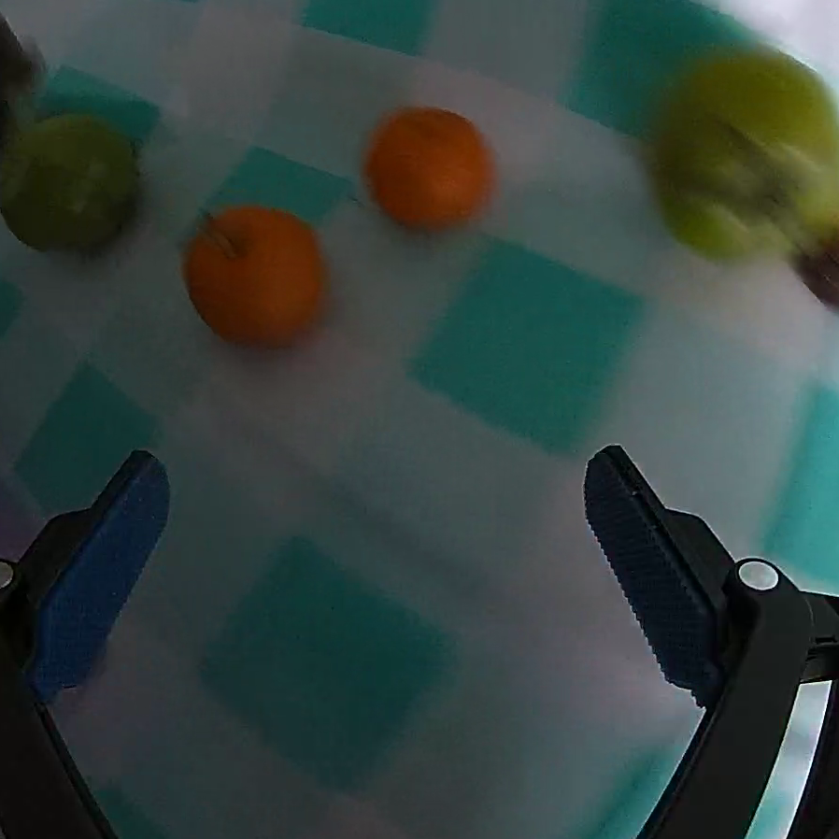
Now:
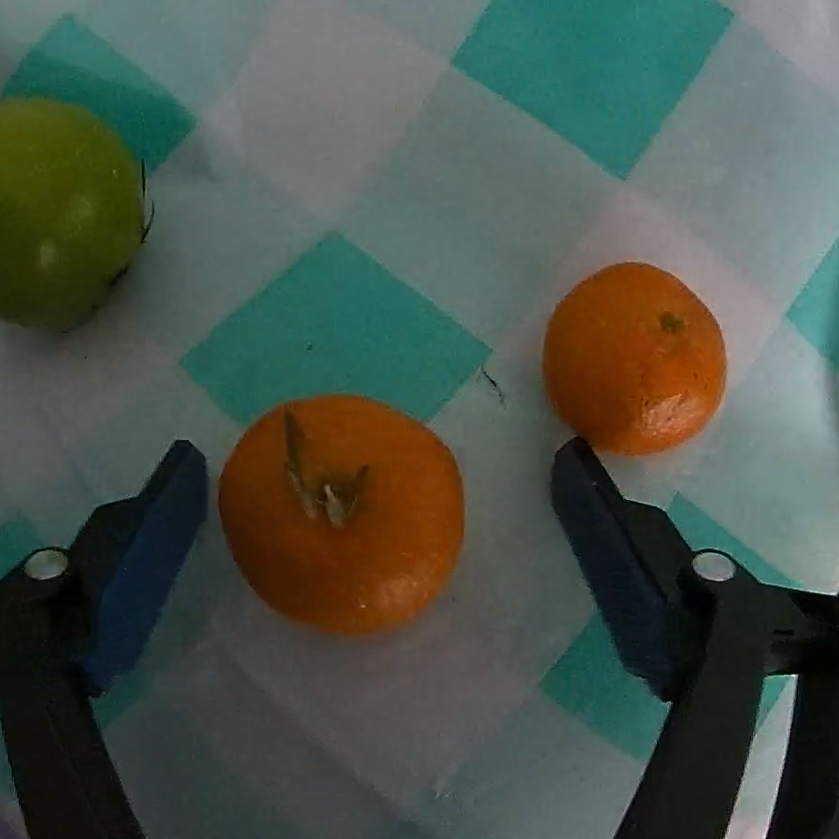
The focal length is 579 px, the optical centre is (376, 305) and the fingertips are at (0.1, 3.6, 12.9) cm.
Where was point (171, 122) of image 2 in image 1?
[145, 114]
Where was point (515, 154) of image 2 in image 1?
[351, 65]
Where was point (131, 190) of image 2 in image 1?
[126, 154]
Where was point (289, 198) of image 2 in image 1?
[224, 135]
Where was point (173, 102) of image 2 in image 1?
[143, 101]
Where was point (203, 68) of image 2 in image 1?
[156, 76]
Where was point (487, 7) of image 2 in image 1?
out of view
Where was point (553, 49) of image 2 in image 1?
out of view
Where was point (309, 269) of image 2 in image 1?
[242, 171]
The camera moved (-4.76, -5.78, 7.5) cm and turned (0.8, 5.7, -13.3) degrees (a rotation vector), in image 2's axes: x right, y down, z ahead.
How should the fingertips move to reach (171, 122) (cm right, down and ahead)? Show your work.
Match in image 1: (145, 114)
Lens distortion: too large to triangulate
Depth by eye ≈ 17.0 cm
Right of the camera ≈ -6.5 cm
Down from the camera ≈ -5.8 cm
From the fingertips = (right, down, depth) - fingertips = (-6.5, -5.8, 17.0) - (0.1, 3.6, 12.9) = (-6.6, -9.4, 4.1) cm
Is that point where the fingertips would close? no
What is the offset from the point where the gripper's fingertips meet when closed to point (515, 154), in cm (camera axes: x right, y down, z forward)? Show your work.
Match in image 1: (351, 65)
Lens distortion: small
Corrected for the turn = (351, 65) rotated by (-0.8, -5.7, 13.3) degrees = (349, 67)
Parallax in x = 349 - 515 = -166 px
Pixels from centre = 349 - 376 = -27 px
Depth = (focal length * move right - pixels from centre * move ahead) / parallax = (579 * (-4.76) - (-27) * 7.5) / (-166) = (-2756.04 - (-202.5)) / (-166) = -2553.54 / (-166) = 15.4 cm
Right of the camera ≈ 3.9 cm
Down from the camera ≈ -4.2 cm
From the fingertips = (right, down, depth) - fingertips = (3.9, -4.2, 15.4) - (0.1, 3.6, 12.9) = (3.8, -7.8, 2.5) cm
Is that point where the fingertips would close? no
